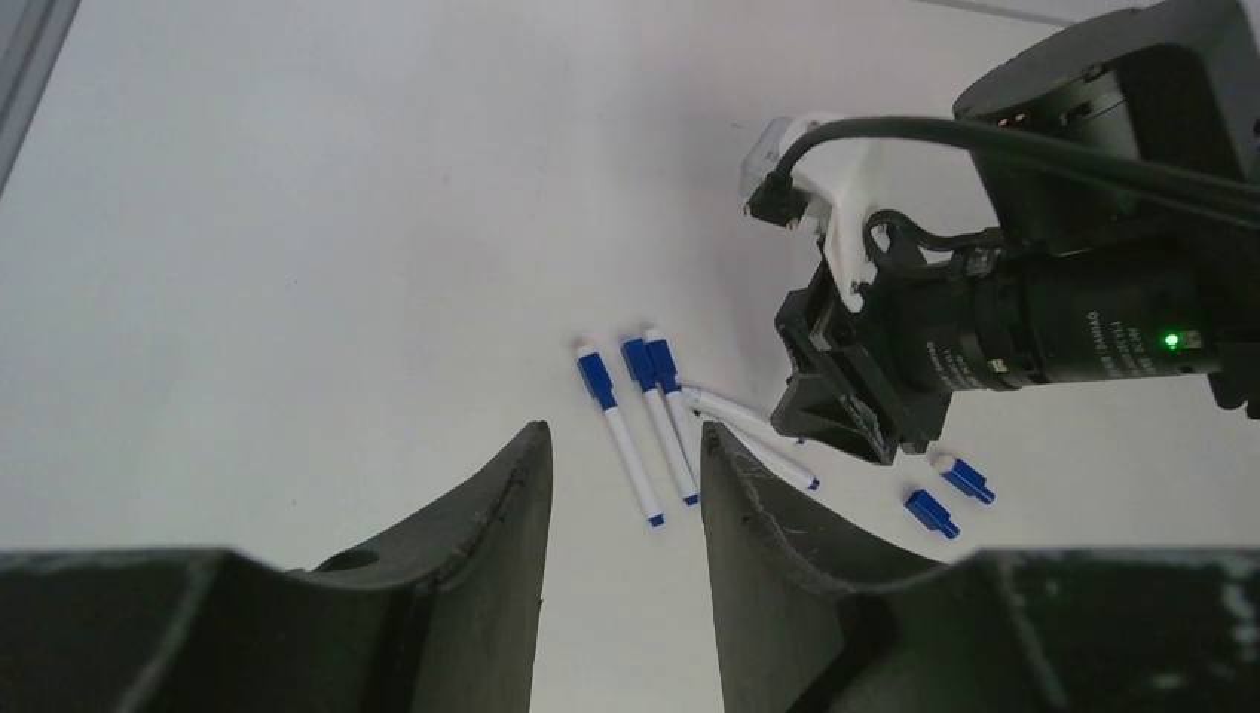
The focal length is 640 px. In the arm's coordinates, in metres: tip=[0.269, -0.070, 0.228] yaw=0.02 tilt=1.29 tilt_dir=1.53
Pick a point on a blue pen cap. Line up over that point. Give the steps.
Blue pen cap: at (632, 349)
Where the gripper would land: (551, 547)
Error right in the picture ≈ 0.043 m
Error up in the picture ≈ 0.116 m
Picture right, in the arm's axes = (cos(yaw), sin(yaw)) = (cos(0.02), sin(0.02)) = (1.000, 0.020)
Picture up, in the arm's axes = (-sin(yaw), cos(yaw)) = (-0.020, 1.000)
Move = error right × picture right + error up × picture up = 0.043 × (1.000, 0.020) + 0.116 × (-0.020, 1.000) = (0.041, 0.117) m
Goal = tip + move = (0.269, -0.070) + (0.041, 0.117) = (0.310, 0.047) m
Distance to move = √(0.041² + 0.117²) = 0.124 m
Already lined up (within 0.02 m)? 0.124 ≥ 0.02, so no
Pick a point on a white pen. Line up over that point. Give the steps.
White pen: at (592, 367)
Where the gripper would land: (551, 547)
Error right in the picture ≈ 0.019 m
Error up in the picture ≈ 0.103 m
Picture right, in the arm's axes = (cos(yaw), sin(yaw)) = (cos(0.02), sin(0.02)) = (1.000, 0.020)
Picture up, in the arm's axes = (-sin(yaw), cos(yaw)) = (-0.020, 1.000)
Move = error right × picture right + error up × picture up = 0.019 × (1.000, 0.020) + 0.103 × (-0.020, 1.000) = (0.017, 0.103) m
Goal = tip + move = (0.269, -0.070) + (0.017, 0.103) = (0.286, 0.033) m
Distance to move = √(0.017² + 0.103²) = 0.104 m
Already lined up (within 0.02 m)? 0.104 ≥ 0.02, so no
